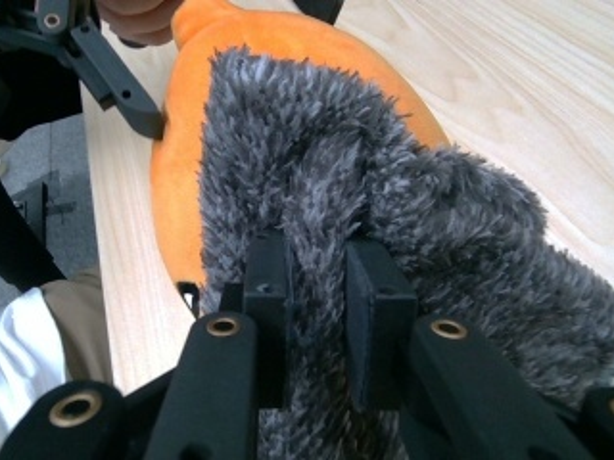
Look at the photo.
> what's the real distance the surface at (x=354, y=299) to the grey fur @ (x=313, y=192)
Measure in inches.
Just about 0.9 inches.
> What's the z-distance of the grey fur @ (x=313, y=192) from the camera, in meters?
Close to 0.088 meters.
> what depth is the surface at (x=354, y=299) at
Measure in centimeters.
About 7.9 centimeters.
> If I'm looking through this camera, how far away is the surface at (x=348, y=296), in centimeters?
8.4 centimeters or so.
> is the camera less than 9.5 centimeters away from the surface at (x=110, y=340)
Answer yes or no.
no
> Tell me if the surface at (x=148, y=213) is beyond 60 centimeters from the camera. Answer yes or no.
no
